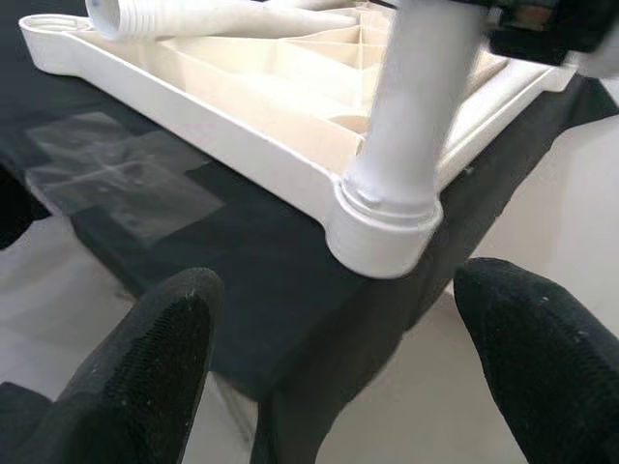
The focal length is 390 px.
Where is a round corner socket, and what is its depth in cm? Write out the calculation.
Location: (377, 248)
Edges: (326, 227), (427, 242)
Apparent span = sqrt((427 - 326)^2 + (242 - 227)^2) = 102 px
Actual span: about 5.5 cm
Depth = focal length * actual span / apparent span = 390 * 5.5 / 102 = 21.0 cm
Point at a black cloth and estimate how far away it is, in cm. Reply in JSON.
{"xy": [548, 357], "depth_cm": 6.9}
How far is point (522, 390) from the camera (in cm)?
7.5
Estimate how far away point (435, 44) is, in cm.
14.5
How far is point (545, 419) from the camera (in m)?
0.069
